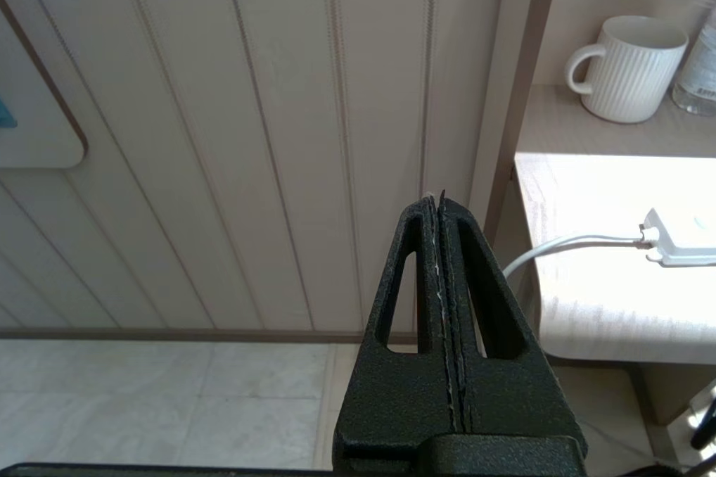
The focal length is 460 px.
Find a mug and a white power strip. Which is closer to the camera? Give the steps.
Mug: pixel (636, 52), depth ≈ 47.5 cm
White power strip: pixel (712, 236), depth ≈ 38.3 cm
Compare the depths: 38.3 < 47.5
Closer: white power strip
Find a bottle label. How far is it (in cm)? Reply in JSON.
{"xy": [714, 74], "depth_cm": 51.2}
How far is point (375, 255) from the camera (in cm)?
89.8
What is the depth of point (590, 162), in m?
0.49
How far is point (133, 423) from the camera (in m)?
0.98
